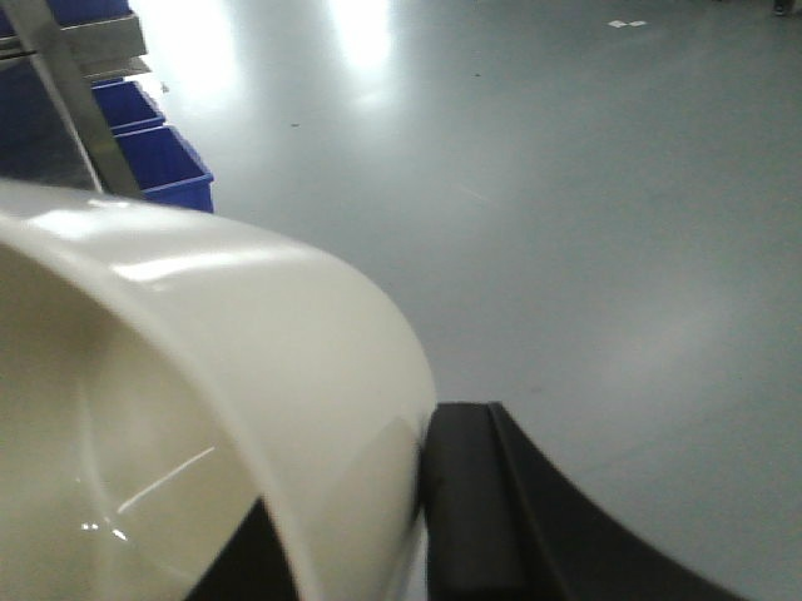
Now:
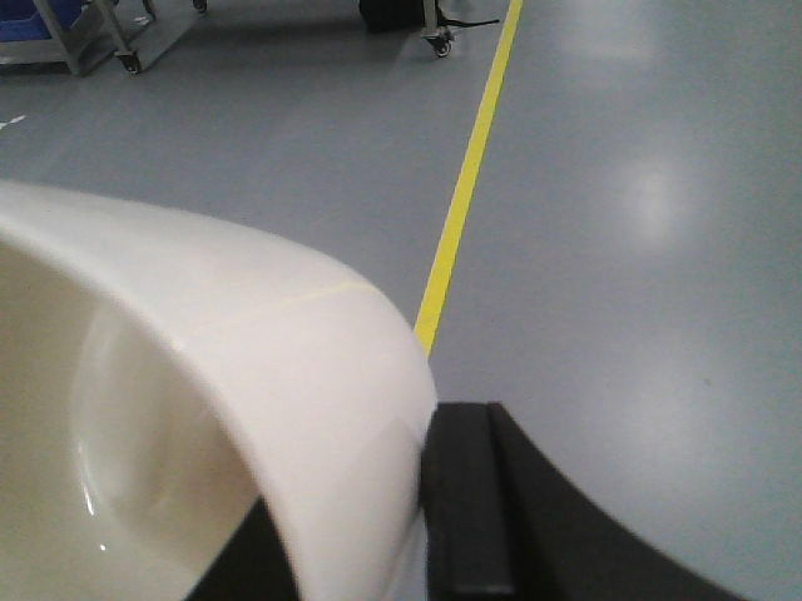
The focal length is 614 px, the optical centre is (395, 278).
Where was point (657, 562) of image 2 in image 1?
on the gripper
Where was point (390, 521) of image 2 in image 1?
moved
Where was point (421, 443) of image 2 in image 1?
moved
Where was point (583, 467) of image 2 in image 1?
[725, 400]
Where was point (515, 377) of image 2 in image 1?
[668, 313]
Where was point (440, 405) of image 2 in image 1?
on the gripper
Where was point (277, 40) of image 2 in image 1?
out of view
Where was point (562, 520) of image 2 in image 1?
on the gripper
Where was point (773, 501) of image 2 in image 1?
out of view
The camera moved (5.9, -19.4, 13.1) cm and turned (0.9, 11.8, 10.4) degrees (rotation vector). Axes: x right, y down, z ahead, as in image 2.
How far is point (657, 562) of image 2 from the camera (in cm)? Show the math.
Match in image 1: it moves with the camera, so can't triangulate
Depth ≈ 7.3 cm
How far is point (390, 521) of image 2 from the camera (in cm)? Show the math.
Match in image 1: it moved, so can't triangulate
Depth ≈ 10.0 cm
